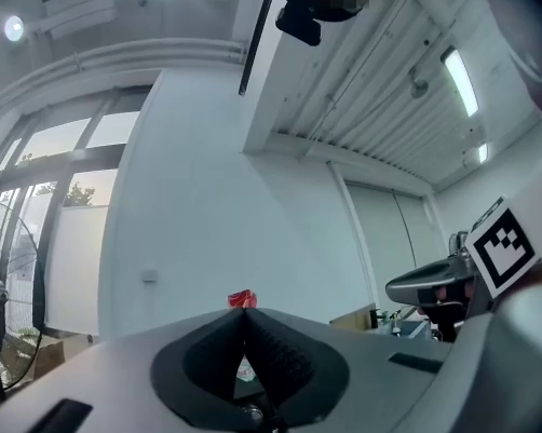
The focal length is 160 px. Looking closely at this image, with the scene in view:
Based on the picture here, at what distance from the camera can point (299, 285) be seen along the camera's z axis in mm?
1274

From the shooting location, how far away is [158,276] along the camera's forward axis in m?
0.880

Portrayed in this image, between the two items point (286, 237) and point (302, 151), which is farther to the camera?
point (302, 151)

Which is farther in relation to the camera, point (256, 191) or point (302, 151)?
point (302, 151)

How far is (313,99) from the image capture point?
155.3 cm

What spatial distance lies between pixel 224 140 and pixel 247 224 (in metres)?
0.974

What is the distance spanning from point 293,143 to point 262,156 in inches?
18.05

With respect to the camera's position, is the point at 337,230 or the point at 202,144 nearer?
the point at 202,144

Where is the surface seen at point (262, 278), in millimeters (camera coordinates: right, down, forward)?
(-53, 465, 1177)

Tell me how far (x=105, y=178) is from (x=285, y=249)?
82.63 inches

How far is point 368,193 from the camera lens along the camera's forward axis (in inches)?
103.19

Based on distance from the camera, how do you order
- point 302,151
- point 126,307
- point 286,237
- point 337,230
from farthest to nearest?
point 302,151, point 337,230, point 286,237, point 126,307

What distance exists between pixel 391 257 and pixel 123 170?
11.312 ft

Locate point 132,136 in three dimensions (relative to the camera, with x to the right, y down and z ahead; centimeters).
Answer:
(-138.2, -87.4, 122.7)

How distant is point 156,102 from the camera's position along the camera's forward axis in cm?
155.0

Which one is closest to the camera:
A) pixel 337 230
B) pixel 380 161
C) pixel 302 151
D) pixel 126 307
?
pixel 126 307

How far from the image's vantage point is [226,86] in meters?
2.173

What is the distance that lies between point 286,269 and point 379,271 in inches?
59.25

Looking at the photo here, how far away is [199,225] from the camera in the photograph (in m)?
1.147

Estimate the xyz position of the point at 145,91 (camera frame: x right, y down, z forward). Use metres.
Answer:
(-2.169, -2.405, 2.047)

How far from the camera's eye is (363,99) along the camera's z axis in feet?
5.211

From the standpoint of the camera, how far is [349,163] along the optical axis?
2263 millimetres

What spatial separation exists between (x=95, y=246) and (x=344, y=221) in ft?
8.529
